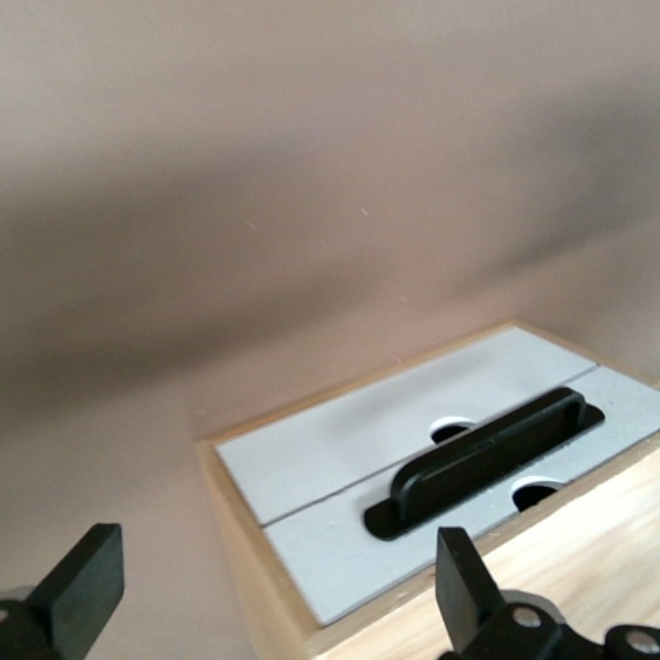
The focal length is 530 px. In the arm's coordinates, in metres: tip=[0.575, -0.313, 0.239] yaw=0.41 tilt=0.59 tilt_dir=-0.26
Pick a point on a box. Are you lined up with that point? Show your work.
Box: pixel (327, 590)
Spot straight below the gripper: (130, 294)
Error right in the image ≈ 0.051 m
Error up in the image ≈ -0.124 m
Image right, in the arm's axes = (cos(yaw), sin(yaw)) = (cos(0.41), sin(0.41)) = (0.917, 0.399)
Image up, in the arm's axes = (-sin(yaw), cos(yaw)) = (-0.399, 0.917)
Move = error right · image right + error up · image up = 0.051 · (0.917, 0.399) + (-0.124) · (-0.399, 0.917) = (0.096, -0.093) m
Goal = tip + move = (0.575, -0.313) + (0.096, -0.093) = (0.671, -0.406) m
Length of the move = √(0.096² + (-0.093)²) = 0.134 m
Lined up (within 0.02 m)? 0.134 ≥ 0.02, so no
